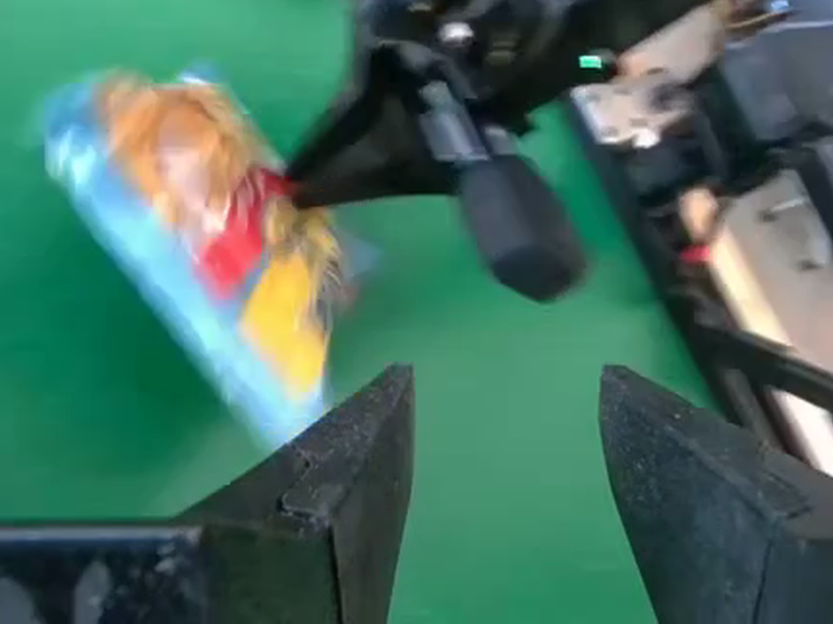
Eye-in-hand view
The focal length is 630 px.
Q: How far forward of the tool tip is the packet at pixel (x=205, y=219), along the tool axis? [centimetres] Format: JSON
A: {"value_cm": 10.9}
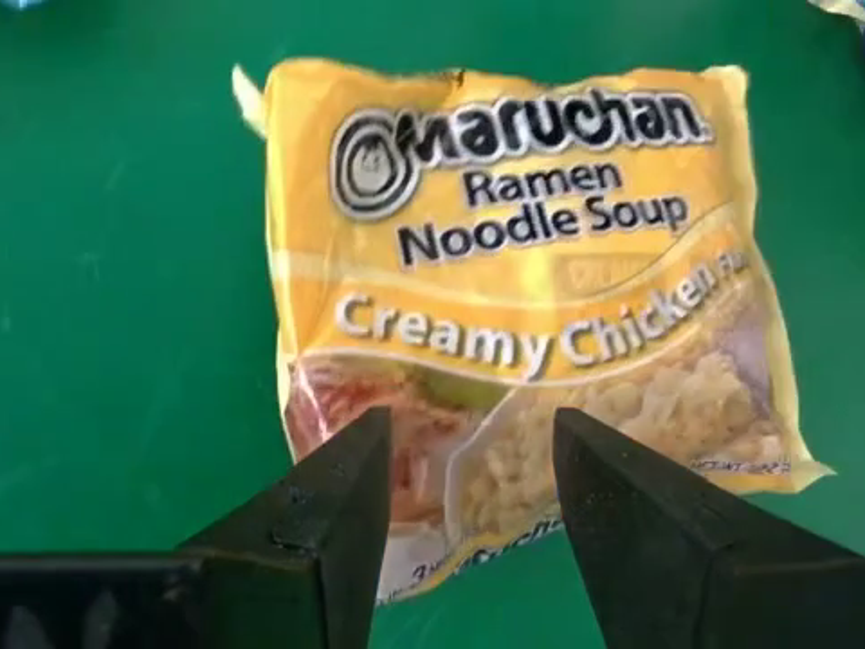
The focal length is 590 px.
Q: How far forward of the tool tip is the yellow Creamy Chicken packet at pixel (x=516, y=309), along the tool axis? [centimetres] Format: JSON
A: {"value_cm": 1.7}
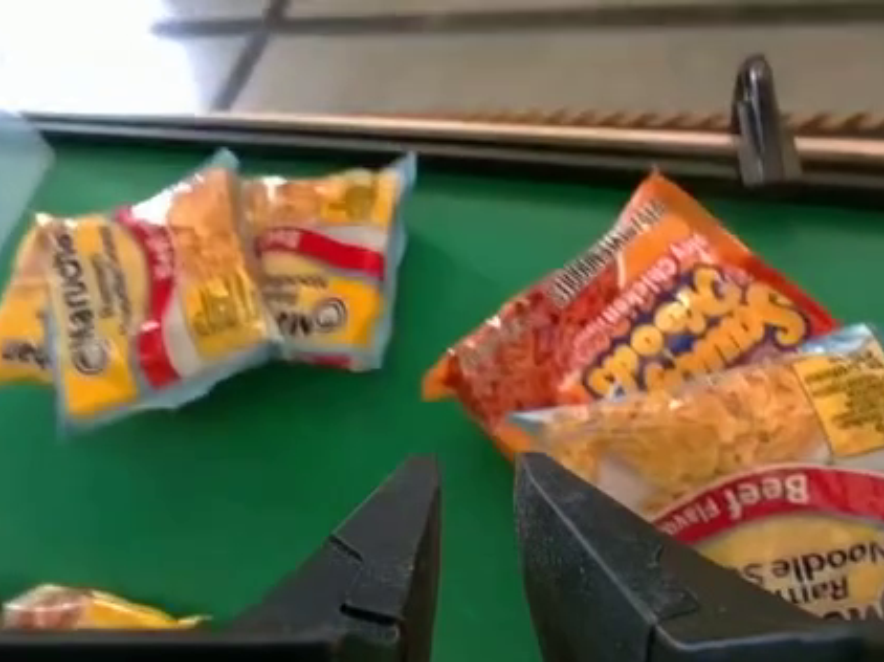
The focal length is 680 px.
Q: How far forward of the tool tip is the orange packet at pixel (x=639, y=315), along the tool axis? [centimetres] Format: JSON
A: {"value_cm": 18.1}
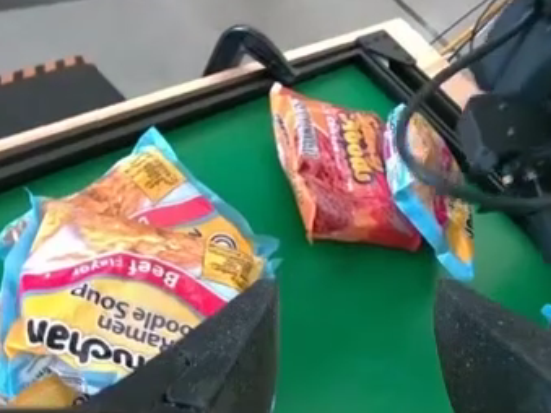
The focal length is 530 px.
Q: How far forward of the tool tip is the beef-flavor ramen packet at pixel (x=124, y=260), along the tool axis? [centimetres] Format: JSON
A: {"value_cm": 14.4}
